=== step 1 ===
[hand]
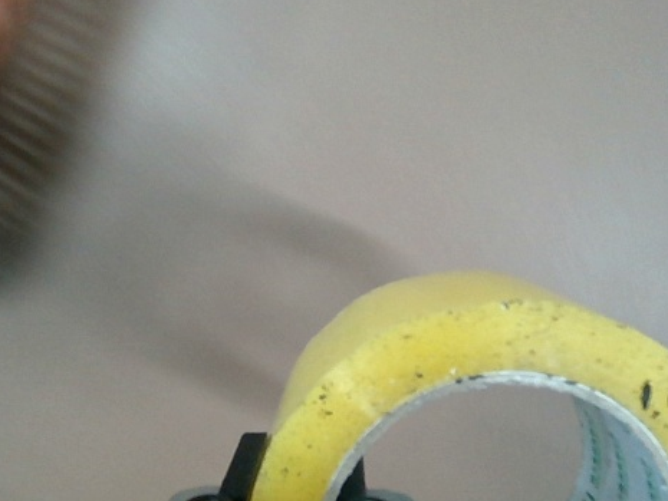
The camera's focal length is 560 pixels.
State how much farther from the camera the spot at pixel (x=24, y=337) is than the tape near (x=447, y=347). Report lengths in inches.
8.4 inches
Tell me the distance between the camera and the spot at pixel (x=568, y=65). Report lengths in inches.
11.4 inches
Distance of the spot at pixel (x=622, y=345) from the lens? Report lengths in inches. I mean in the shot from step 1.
4.3 inches
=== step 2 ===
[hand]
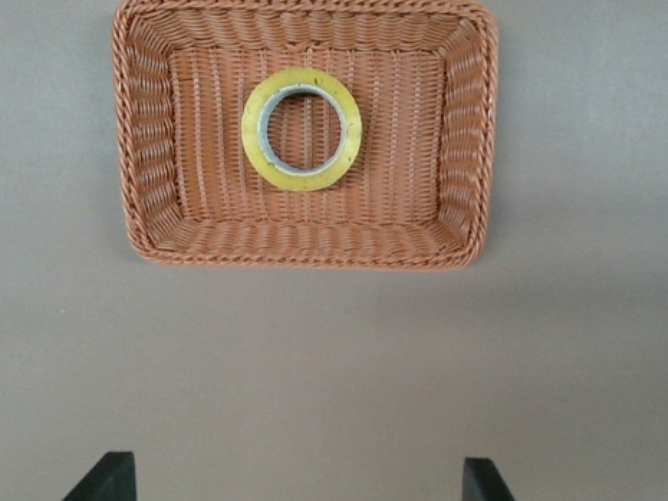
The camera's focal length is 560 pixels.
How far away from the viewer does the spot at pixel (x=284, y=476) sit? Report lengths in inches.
25.5 inches
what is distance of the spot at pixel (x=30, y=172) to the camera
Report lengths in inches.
23.0 inches
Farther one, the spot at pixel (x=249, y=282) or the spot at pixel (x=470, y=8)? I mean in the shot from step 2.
The spot at pixel (x=249, y=282)
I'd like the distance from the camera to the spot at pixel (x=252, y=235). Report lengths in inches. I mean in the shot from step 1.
12.1 inches
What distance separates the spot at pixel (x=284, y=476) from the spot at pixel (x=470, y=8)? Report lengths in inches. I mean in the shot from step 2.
21.1 inches
